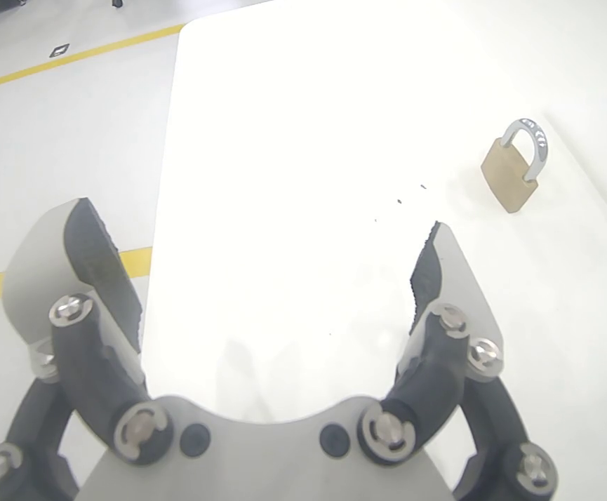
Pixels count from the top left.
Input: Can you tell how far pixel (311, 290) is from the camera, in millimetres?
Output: Roughly 245 mm.
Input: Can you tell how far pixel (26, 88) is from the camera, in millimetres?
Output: Roughly 1683 mm.
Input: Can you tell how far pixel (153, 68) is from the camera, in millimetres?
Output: Roughly 1562 mm.
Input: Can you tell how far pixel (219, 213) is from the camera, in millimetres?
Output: Roughly 280 mm.
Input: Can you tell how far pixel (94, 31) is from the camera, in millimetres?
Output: Roughly 1867 mm.
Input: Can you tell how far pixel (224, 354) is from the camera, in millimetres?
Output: Roughly 232 mm.
